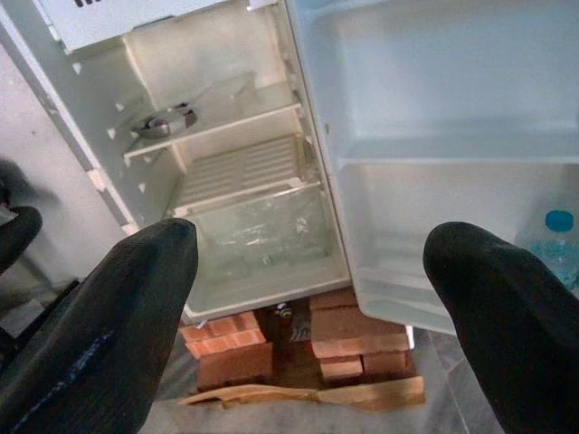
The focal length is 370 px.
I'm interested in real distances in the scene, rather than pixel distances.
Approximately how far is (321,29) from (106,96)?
1.506 ft

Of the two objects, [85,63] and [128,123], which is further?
[128,123]

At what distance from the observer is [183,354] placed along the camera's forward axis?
1.063m

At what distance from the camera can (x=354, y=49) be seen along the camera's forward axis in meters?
0.467

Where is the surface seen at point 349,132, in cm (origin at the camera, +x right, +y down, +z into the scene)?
(8.2, -12.4, 52.8)

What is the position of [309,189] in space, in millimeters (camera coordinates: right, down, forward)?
(37, -61, 776)

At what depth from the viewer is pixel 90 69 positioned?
0.650 metres

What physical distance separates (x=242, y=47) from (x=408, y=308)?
647 millimetres

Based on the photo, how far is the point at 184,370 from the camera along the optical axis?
3.358 ft

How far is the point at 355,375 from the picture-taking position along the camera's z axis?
830 mm

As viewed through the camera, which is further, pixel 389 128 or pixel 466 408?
pixel 466 408

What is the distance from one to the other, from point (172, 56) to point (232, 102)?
21.5 cm

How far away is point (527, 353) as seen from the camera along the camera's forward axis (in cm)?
6.4

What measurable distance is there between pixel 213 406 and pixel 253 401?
10.9 centimetres

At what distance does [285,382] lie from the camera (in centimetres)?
89.2

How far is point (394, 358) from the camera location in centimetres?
79.7

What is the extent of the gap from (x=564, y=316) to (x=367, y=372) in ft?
2.740

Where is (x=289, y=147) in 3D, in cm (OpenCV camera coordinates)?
(-0.6, -16.5, 85.9)

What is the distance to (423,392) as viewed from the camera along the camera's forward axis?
810mm

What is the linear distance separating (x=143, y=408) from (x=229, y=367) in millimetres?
937

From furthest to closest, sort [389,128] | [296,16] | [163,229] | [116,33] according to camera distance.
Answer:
[116,33] → [389,128] → [296,16] → [163,229]

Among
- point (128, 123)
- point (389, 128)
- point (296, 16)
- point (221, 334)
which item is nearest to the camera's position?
point (296, 16)

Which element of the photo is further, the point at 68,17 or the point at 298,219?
the point at 298,219
